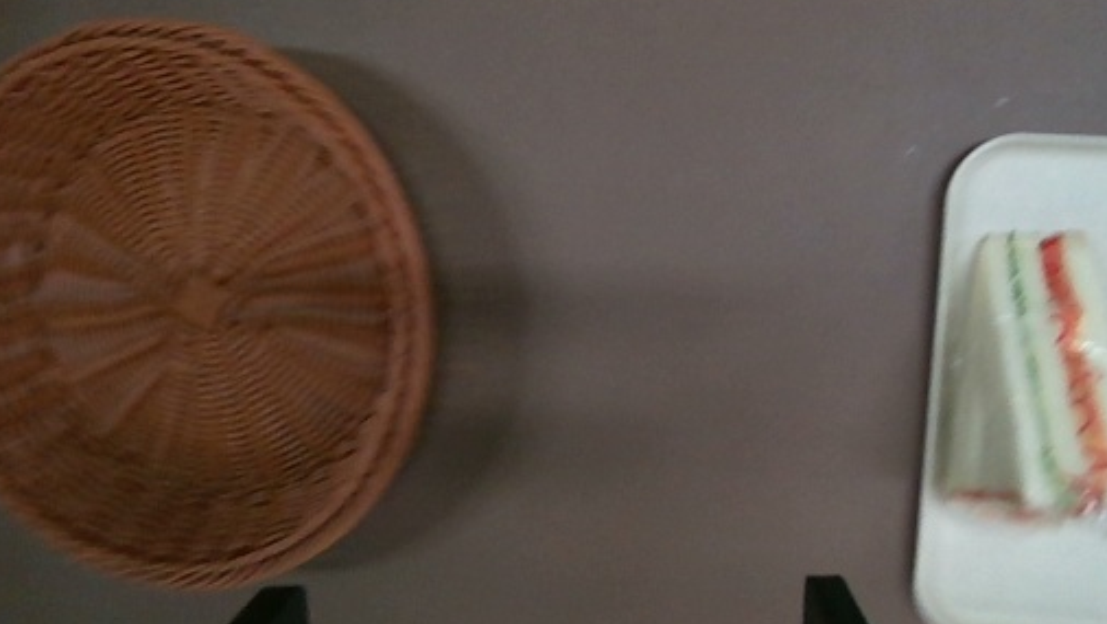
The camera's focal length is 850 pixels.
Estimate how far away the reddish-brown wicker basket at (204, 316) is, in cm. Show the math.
Real size ≈ 28.6 cm
Edges: (204, 27), (204, 585)
Size in pixels = 585 - 27 = 558 px
Depth = focal length · real size / size in pixels = 850 · 28.6 / 558 = 43.6 cm
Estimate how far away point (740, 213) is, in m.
0.445
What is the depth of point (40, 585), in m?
0.520
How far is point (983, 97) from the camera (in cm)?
42.4
